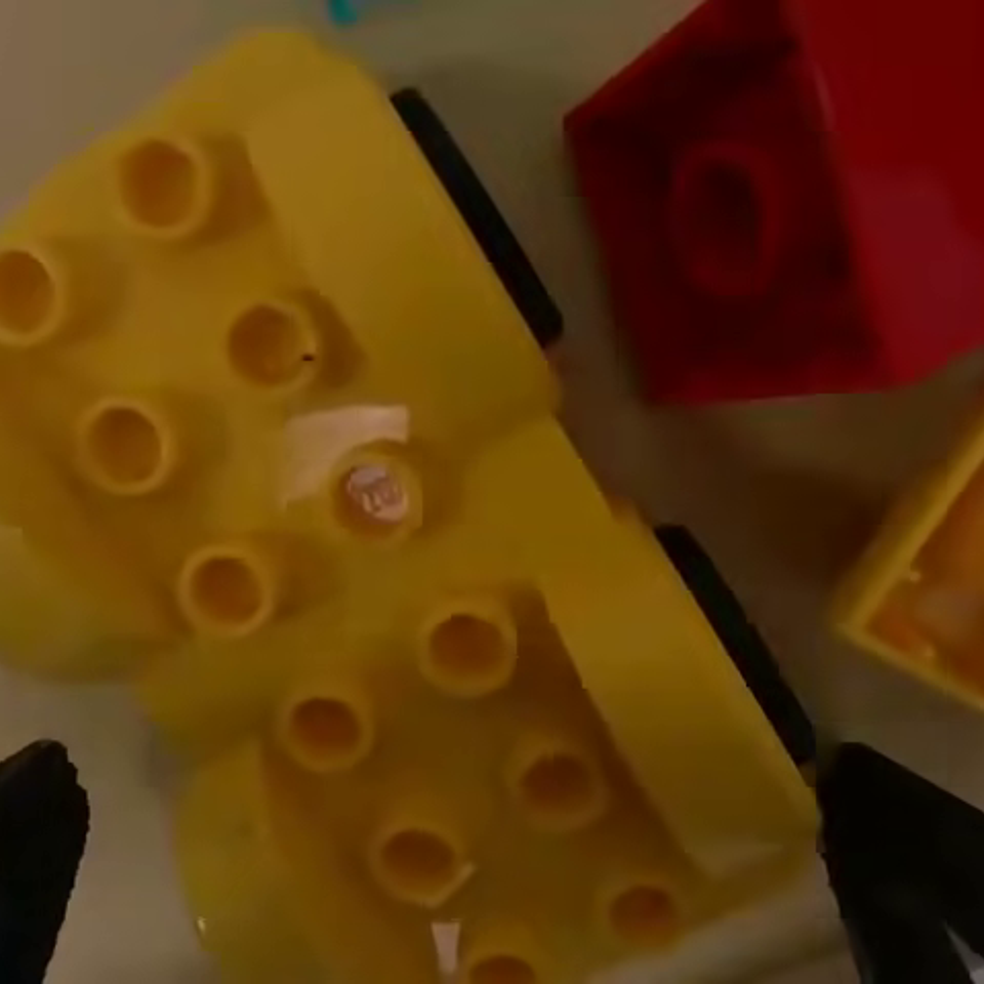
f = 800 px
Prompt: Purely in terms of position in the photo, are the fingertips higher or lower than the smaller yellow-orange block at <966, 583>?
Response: The fingertips are lower in the photo.

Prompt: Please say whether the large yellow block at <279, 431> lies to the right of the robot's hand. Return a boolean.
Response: false

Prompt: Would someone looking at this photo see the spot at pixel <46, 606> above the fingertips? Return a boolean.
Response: True.

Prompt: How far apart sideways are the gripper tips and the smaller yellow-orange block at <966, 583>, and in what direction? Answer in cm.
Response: About 5.0 cm right.

